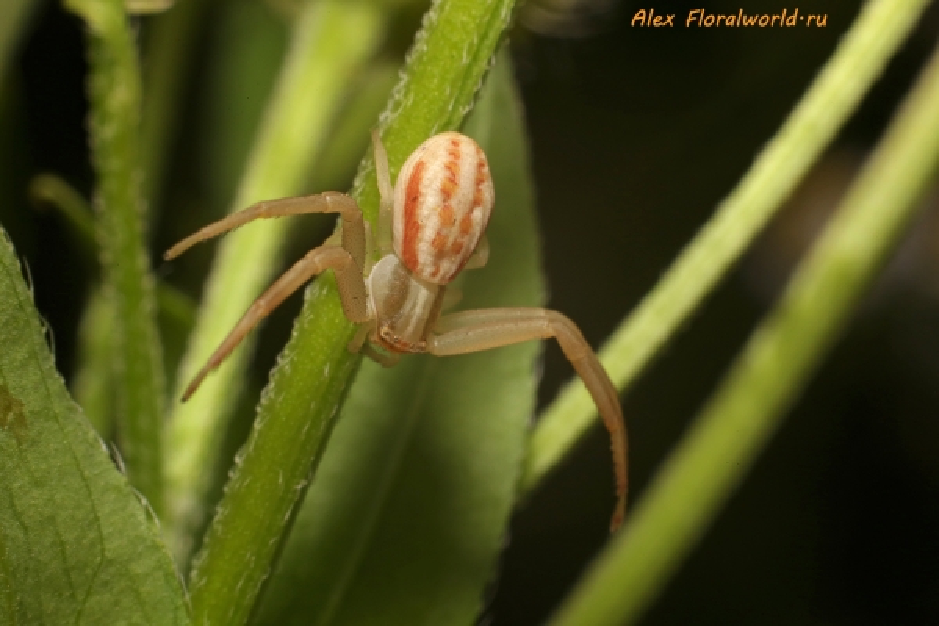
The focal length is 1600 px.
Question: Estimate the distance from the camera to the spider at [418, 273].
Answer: That's 50 mm.

